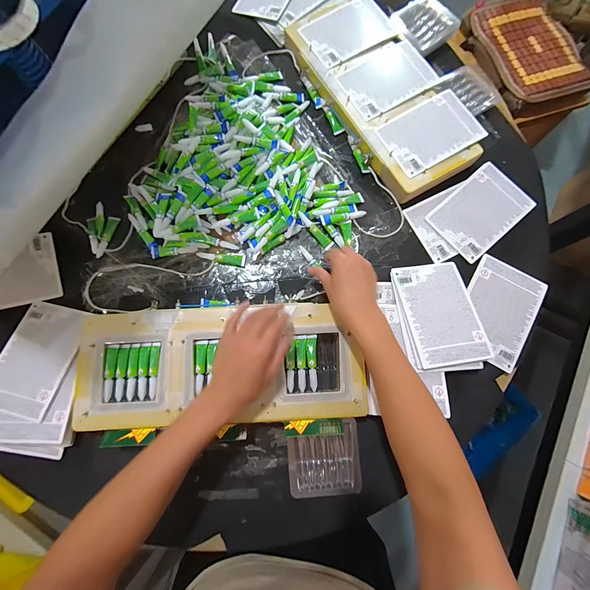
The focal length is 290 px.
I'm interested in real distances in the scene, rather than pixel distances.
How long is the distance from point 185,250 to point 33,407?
320 mm

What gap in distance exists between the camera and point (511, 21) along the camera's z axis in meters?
0.805

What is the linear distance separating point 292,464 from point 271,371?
0.525 ft

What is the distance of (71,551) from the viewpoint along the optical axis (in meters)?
0.274

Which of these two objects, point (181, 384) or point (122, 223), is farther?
point (122, 223)

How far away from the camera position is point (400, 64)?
54.4cm

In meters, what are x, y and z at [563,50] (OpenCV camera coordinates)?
(0.727, -0.662, 0.783)

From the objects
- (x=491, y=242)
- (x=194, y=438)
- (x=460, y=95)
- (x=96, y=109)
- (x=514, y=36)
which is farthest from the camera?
(x=514, y=36)

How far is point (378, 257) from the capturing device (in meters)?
0.505

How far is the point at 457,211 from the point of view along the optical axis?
51.9 cm

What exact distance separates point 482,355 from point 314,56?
2.007 ft

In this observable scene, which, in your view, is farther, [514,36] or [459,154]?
[514,36]

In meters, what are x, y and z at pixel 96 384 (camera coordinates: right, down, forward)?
(-0.294, 0.132, 0.427)

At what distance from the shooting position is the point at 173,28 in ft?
1.369

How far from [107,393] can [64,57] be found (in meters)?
0.451

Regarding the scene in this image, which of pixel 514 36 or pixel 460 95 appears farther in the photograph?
pixel 514 36

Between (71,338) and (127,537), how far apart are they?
11.81 inches

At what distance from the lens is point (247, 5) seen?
2.028ft

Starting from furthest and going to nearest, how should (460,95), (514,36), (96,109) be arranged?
(514,36)
(460,95)
(96,109)

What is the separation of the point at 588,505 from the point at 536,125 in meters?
0.982

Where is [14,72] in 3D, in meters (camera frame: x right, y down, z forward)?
(-0.339, -0.269, 0.349)

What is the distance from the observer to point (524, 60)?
2.559 ft

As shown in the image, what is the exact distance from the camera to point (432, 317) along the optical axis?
458mm
